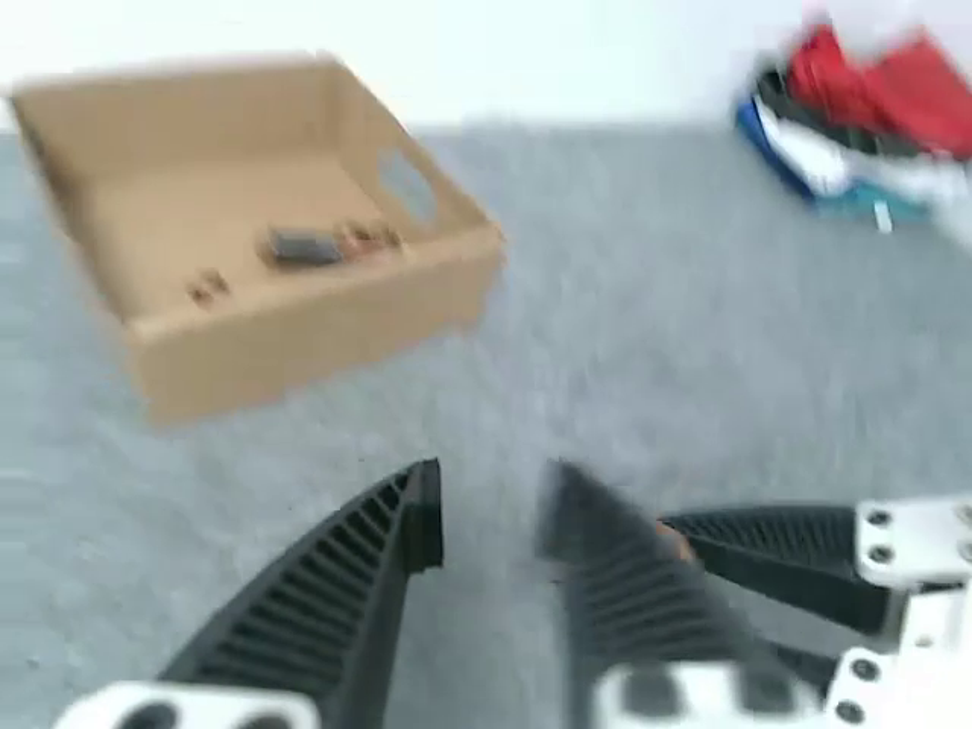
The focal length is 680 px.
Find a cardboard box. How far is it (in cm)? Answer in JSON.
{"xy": [170, 170], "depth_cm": 43.2}
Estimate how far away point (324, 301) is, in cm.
31.8
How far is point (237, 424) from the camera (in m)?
0.329
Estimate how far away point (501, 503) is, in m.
0.337
